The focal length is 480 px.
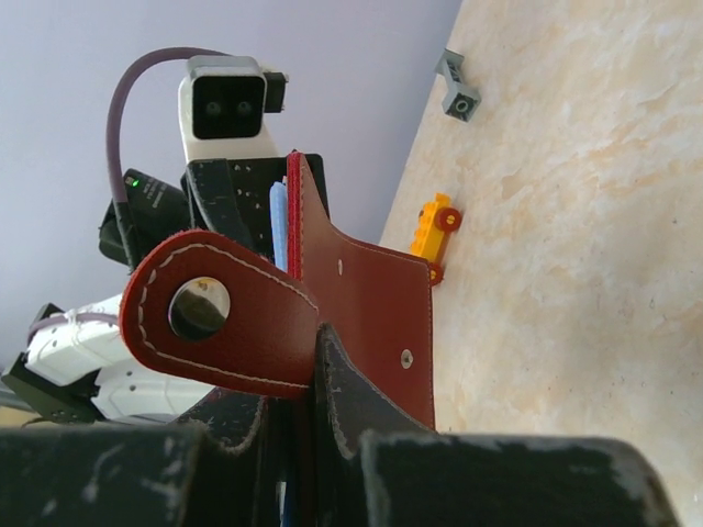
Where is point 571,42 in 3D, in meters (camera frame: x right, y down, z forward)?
(0.196, -0.198, 0.439)

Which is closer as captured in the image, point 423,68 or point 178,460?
point 178,460

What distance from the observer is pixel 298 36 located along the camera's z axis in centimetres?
75.3

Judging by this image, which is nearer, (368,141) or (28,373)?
(28,373)

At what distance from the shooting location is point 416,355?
21.2 cm

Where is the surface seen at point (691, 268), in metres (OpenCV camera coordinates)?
(0.183, 0.003, 0.269)

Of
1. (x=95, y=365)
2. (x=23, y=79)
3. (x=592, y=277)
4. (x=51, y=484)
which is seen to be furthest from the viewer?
(x=23, y=79)

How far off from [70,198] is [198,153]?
57.9 cm

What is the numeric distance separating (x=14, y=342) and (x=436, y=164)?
729 millimetres

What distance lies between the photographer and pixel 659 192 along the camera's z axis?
0.304 m

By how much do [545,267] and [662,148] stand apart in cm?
11.2

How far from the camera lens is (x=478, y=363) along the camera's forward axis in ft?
1.410

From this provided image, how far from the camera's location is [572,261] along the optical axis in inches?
14.02

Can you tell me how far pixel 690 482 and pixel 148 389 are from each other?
1.528ft

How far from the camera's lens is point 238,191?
25.8 cm

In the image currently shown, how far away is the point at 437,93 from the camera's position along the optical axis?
72.9 centimetres

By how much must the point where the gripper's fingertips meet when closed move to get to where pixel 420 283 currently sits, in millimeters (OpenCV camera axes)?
(47, -12, 79)

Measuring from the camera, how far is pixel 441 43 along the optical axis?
80.3 centimetres

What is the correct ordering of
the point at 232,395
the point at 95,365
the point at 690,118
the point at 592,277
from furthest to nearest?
1. the point at 95,365
2. the point at 592,277
3. the point at 690,118
4. the point at 232,395

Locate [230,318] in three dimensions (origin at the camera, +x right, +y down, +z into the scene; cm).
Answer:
(-2.2, 1.0, 8.3)

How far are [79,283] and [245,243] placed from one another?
2.131 ft

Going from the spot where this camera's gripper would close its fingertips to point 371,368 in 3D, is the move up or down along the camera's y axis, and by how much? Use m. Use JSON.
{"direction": "down", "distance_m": 0.019}

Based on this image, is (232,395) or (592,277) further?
(592,277)

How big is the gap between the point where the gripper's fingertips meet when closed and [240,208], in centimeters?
12.5

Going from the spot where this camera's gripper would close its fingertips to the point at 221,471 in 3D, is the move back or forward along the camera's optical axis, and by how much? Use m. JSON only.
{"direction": "back", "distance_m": 0.108}

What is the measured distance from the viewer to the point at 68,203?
72.1cm

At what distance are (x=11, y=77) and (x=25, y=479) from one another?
33.73 inches
